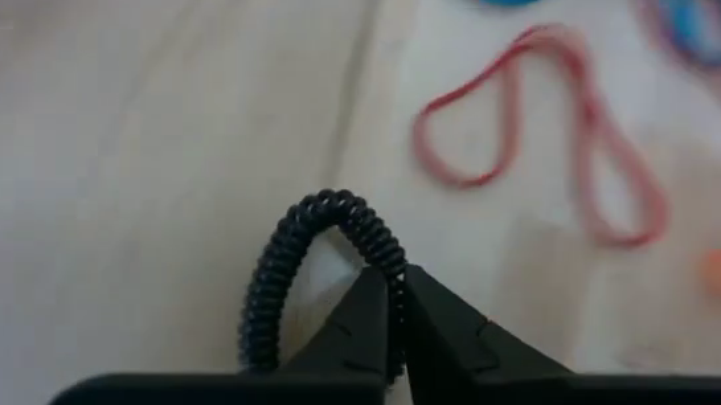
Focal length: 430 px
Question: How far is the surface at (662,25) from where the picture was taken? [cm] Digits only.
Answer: 16.7

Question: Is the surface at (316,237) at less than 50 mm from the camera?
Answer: No.

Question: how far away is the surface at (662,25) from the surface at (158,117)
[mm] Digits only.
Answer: 186

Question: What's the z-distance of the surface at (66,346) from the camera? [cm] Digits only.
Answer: 9.7

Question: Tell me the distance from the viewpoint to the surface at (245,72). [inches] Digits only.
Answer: 4.9

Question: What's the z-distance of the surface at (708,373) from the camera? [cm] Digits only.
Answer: 13.1

